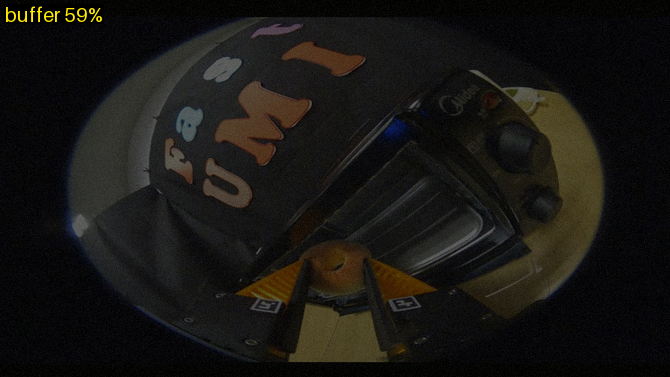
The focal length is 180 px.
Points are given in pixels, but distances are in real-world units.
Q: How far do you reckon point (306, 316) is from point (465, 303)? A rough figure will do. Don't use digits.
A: forty-five centimetres
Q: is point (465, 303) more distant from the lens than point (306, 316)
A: no
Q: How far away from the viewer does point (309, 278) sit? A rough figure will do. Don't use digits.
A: thirteen centimetres
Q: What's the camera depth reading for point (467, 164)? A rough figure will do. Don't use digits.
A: ten centimetres
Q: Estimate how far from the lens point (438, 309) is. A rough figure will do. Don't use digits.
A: five centimetres
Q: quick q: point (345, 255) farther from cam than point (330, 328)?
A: no
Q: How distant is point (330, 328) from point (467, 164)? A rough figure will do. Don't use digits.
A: thirty-seven centimetres
